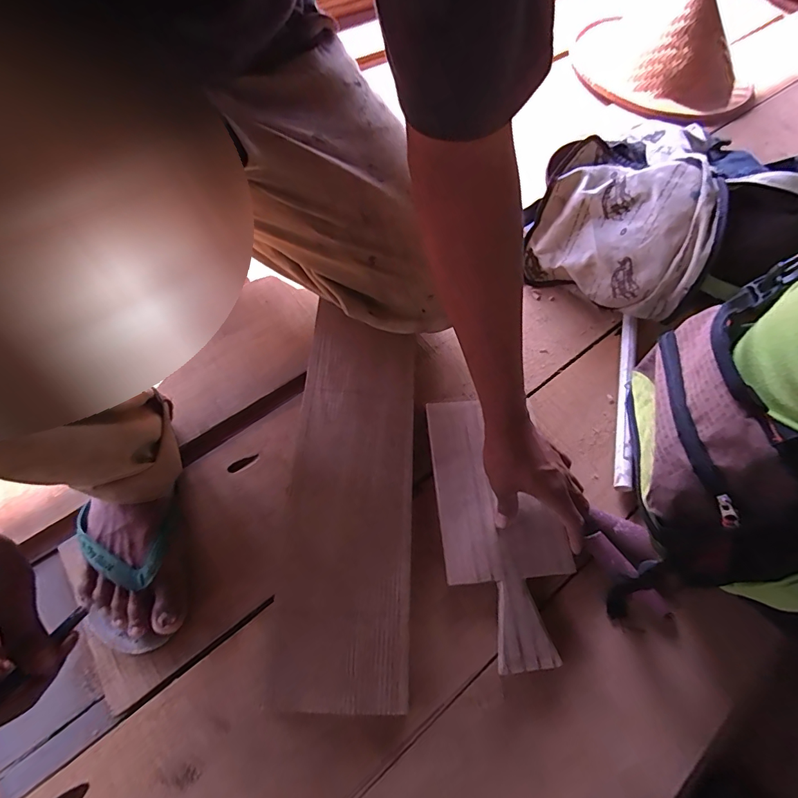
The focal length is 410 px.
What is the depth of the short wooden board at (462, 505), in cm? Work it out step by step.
Edge pixels: (453, 401), (475, 583)
Physical size ≈ 22.1 cm
Apparent size = √((475 − 453)² + (583 − 401)²) = 183 px
Distance = focal length × physical size / apparent size = 410 × 22.1 / 183 = 49.5 cm
